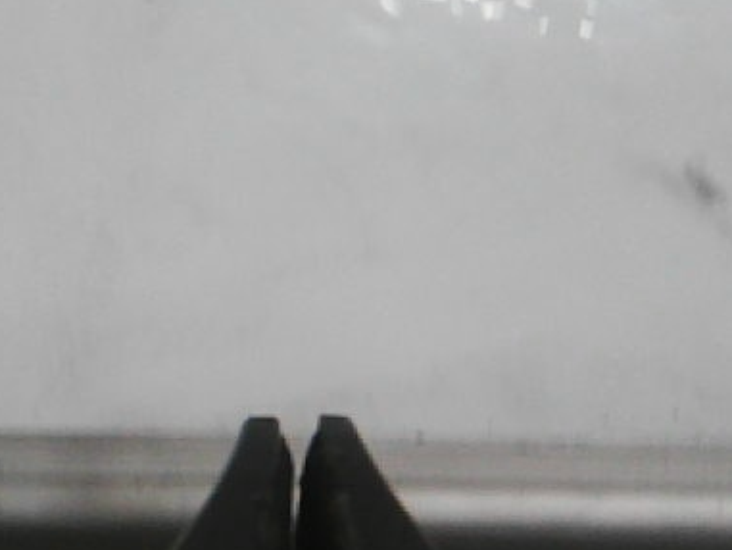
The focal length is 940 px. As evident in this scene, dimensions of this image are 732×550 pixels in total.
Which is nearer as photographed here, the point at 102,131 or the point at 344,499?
the point at 344,499

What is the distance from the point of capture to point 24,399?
21.9 cm

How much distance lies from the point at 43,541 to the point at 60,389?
3.3 centimetres

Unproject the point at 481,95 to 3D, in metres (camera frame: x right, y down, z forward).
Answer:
(0.028, -0.044, 0.230)

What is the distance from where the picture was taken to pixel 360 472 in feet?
0.321

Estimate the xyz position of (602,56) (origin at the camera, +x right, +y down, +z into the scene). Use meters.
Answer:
(0.057, -0.053, 0.231)

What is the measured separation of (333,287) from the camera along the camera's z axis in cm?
22.3

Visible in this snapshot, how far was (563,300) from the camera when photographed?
0.728ft

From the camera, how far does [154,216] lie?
0.739ft

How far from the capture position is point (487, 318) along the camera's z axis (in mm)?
222

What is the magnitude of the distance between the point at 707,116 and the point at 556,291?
5.5 centimetres

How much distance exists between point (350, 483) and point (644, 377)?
139 millimetres

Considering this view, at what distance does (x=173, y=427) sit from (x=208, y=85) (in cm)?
8.3

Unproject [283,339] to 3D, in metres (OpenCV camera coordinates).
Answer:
(-0.019, 0.015, 0.221)

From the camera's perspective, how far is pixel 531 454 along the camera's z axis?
218 mm

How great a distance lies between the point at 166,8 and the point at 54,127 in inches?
1.61

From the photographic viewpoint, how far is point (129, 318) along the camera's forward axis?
22.2cm

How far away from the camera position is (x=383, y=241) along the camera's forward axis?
225 mm

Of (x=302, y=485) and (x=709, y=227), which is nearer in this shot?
(x=302, y=485)
